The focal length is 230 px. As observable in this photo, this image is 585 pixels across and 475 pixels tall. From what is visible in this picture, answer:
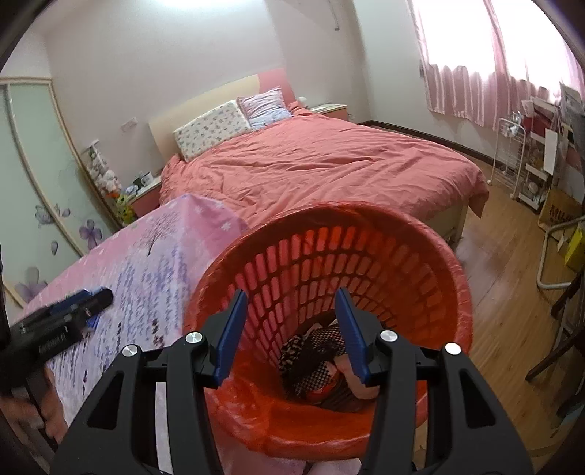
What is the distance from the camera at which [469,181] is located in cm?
70.7

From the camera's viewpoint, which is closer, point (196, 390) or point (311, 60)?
point (196, 390)

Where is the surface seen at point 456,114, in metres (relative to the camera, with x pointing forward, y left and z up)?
(1.503, -1.582, 1.191)

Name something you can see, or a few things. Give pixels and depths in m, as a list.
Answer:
- red basket (450, 278): 0.165 m
- bed (311, 167): 1.006 m

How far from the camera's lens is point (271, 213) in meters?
0.775

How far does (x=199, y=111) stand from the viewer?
179.1cm

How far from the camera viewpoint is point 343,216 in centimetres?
28.0

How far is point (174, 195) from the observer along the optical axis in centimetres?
124.0

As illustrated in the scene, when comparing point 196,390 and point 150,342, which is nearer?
point 196,390

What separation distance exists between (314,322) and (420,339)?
0.223m

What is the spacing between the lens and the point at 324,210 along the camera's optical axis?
0.936ft

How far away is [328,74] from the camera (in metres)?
2.164

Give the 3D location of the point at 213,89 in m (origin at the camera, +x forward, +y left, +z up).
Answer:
(1.763, 0.778, 1.461)

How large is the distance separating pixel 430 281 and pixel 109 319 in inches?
15.94

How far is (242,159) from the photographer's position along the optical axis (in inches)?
52.65

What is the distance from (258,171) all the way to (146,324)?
1.046 metres

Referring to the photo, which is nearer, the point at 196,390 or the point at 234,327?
the point at 196,390

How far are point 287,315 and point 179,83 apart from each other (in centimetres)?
234.2
